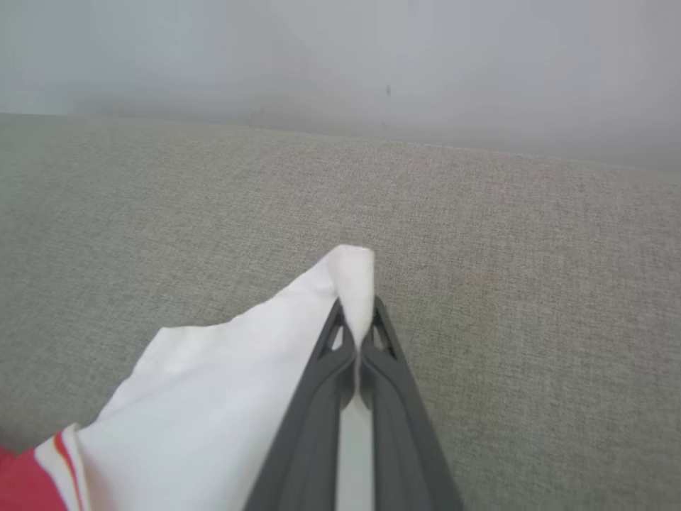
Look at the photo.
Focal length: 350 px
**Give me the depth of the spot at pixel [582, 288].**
About 0.135 m from the camera.

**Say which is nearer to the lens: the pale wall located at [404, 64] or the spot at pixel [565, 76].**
It looks like the spot at pixel [565, 76] is nearer.

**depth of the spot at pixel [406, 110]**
Its depth is about 0.418 m.

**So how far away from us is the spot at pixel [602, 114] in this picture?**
Close to 0.335 m.

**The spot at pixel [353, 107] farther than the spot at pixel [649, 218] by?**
About 0.295 m further away.

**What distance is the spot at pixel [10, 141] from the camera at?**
0.338 m or so.

